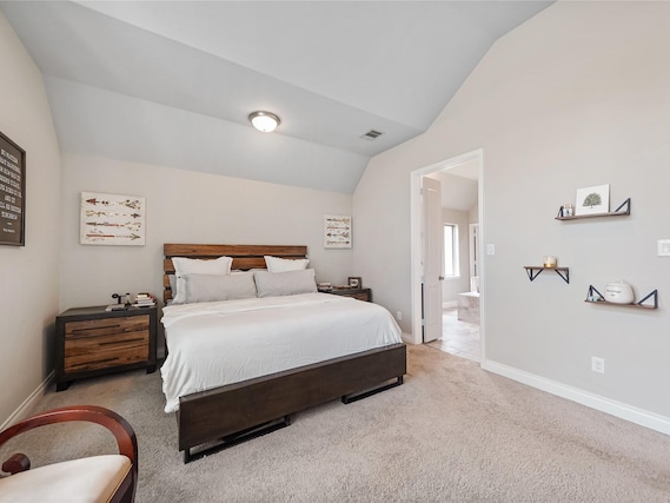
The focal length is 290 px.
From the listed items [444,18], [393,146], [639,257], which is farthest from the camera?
[393,146]

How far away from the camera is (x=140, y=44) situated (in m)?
2.12

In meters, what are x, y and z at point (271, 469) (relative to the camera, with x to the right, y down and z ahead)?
(-0.36, 1.23, 1.63)

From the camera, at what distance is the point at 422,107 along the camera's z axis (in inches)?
130

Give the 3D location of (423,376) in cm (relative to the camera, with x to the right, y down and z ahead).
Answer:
(87, 123, 286)

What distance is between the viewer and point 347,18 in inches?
91.2

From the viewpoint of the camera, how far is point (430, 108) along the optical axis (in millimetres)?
3355

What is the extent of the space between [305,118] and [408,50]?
1.21 meters

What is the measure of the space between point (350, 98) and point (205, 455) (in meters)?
3.18

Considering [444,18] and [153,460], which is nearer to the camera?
[153,460]

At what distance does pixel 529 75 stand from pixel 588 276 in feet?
6.08

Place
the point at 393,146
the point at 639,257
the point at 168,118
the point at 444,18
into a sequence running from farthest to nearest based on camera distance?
the point at 393,146
the point at 168,118
the point at 444,18
the point at 639,257

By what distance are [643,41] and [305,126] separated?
288 cm

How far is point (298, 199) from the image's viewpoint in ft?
14.6

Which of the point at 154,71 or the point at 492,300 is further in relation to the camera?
the point at 492,300

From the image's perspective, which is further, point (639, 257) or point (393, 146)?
point (393, 146)

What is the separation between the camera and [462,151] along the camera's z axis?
3.22 meters

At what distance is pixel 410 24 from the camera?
2492 mm

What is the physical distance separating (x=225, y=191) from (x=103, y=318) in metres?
2.01

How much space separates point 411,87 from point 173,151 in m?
2.77

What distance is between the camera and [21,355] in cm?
210

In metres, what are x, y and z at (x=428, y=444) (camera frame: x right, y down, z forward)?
(0.59, 1.23, 1.84)

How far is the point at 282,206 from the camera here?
4.32 metres
